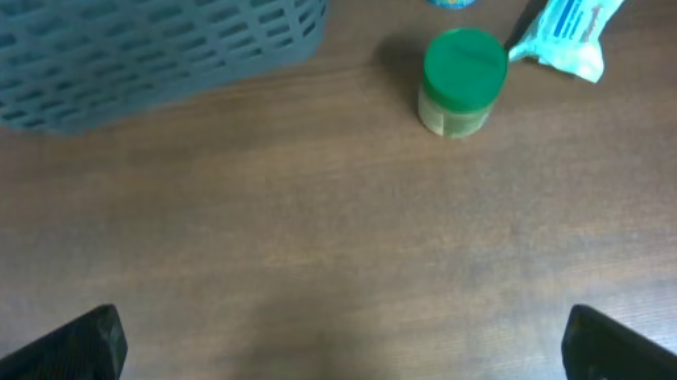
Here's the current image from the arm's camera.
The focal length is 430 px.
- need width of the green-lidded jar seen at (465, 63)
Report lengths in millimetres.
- 59 millimetres.
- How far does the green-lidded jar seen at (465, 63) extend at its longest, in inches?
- 3.8 inches.
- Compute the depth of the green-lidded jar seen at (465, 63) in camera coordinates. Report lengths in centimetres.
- 34.0 centimetres.
